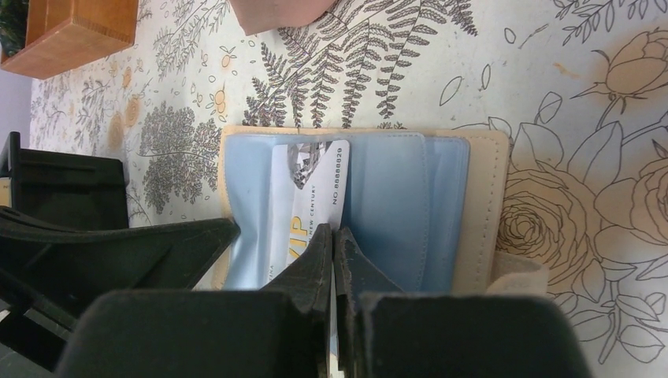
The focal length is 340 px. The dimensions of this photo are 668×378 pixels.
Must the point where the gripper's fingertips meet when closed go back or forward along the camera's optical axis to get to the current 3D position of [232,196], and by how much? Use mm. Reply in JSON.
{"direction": "forward", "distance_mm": 55}

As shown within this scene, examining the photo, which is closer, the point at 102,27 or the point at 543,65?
the point at 543,65

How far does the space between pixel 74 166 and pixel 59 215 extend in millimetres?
43

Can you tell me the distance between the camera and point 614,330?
0.097 m

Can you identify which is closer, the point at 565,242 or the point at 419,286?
the point at 565,242

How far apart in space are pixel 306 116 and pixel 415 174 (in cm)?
6.9

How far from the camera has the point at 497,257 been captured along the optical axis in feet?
0.388

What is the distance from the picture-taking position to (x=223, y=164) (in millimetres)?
208

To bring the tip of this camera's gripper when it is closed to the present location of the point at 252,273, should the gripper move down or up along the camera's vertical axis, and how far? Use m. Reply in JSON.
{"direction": "down", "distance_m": 0.028}

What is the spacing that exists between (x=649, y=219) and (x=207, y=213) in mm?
219

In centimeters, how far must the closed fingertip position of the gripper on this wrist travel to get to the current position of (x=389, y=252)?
2.4

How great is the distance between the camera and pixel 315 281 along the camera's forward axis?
86mm

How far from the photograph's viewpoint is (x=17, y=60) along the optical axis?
421 mm

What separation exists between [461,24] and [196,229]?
16.1 cm

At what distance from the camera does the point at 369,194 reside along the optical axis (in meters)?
0.149

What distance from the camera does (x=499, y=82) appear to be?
0.393 ft

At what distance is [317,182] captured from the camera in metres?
0.164

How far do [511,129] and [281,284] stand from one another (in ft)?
0.302

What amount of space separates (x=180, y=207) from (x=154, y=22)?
0.555 ft

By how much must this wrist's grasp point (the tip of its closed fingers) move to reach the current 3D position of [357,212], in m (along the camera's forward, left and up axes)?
(0.003, -0.010, 0.010)

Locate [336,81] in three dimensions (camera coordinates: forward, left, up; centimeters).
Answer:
(16.5, 0.0, 5.4)

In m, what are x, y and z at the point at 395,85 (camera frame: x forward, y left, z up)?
(0.145, -0.025, 0.046)

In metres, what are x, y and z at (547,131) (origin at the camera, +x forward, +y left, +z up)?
(0.110, -0.068, 0.020)

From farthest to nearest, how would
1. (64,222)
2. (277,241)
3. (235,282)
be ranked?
1. (64,222)
2. (235,282)
3. (277,241)

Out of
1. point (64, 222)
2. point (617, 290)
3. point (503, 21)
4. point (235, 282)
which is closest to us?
point (617, 290)

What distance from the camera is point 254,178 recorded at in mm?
194

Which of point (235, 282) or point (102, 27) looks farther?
point (102, 27)
